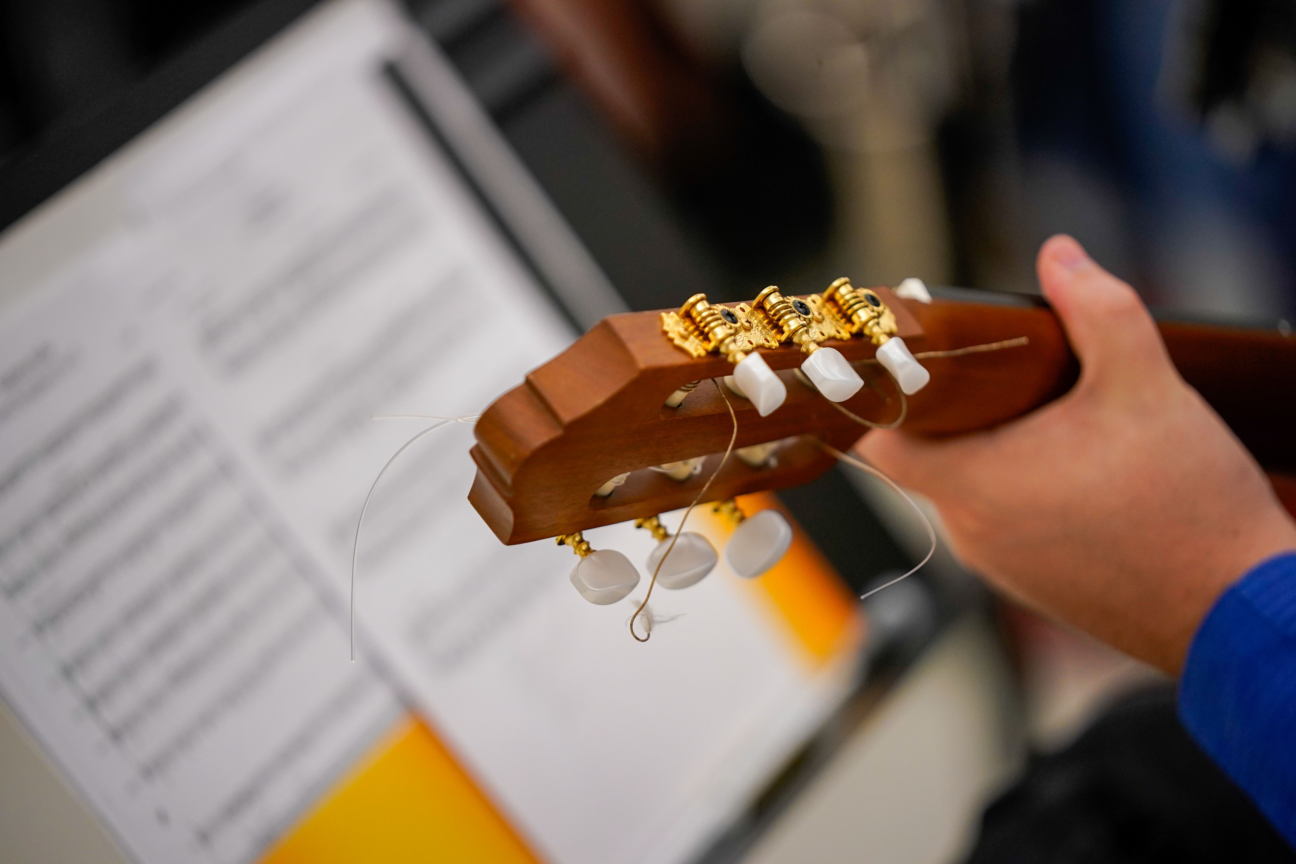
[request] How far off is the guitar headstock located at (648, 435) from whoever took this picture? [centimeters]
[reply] About 31.7 cm.
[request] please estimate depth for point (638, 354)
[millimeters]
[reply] About 295 mm.
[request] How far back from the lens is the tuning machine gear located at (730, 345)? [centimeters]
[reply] About 30.8 cm.
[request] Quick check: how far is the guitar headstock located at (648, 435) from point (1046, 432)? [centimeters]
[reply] About 21.9 cm.
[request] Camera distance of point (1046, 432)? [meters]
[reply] About 0.438 m.
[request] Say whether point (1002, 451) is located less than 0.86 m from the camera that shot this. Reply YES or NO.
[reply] YES.
